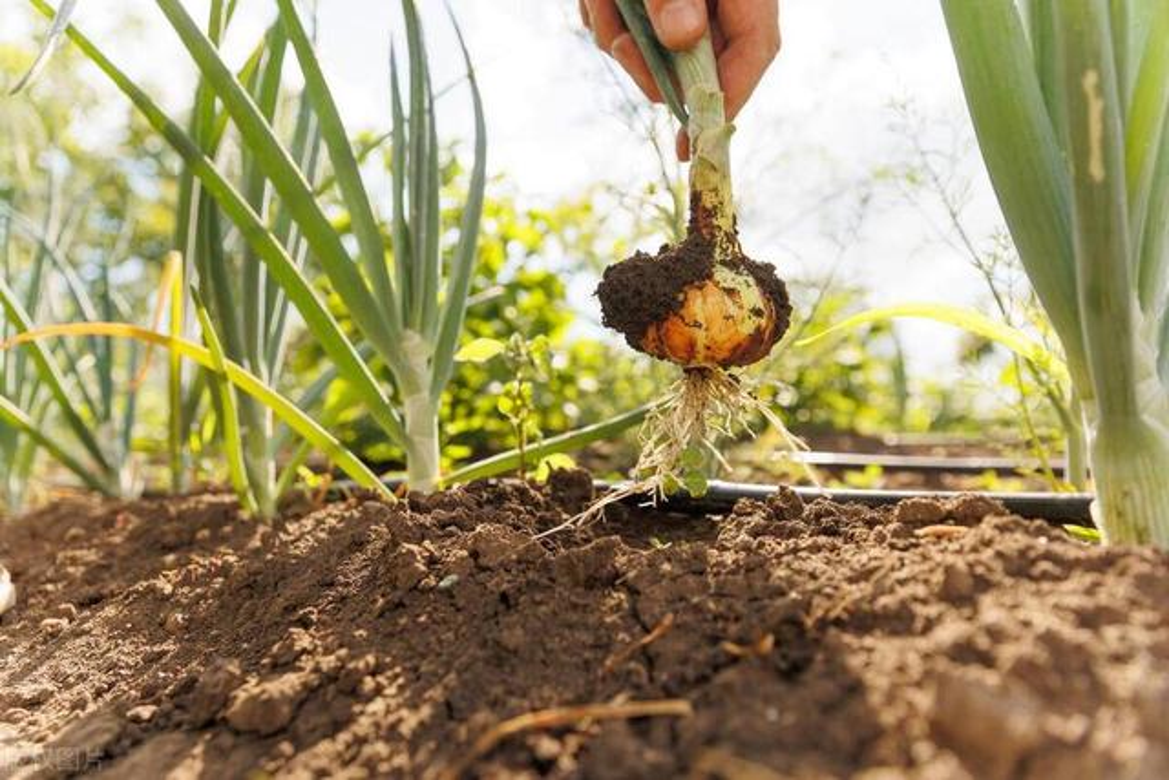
Prompt: I'd like the distance from the camera to the clump of soil seen at (x=669, y=282). Answer in cm. Tell me briefly.
Response: Looking through the camera, the clump of soil seen at (x=669, y=282) is about 58.4 cm away.

Prompt: What's the distance to the green leaf seen at (x=961, y=322) from the camera position, in cm? Tell me briefly.
Response: The green leaf seen at (x=961, y=322) has a depth from the camera of 60.7 cm.

Prompt: longest dimension the clump of soil seen at (x=669, y=282)
Answer in cm. Tell me briefly.
Response: Taking its longest dimension, the clump of soil seen at (x=669, y=282) measures about 7.4 cm.

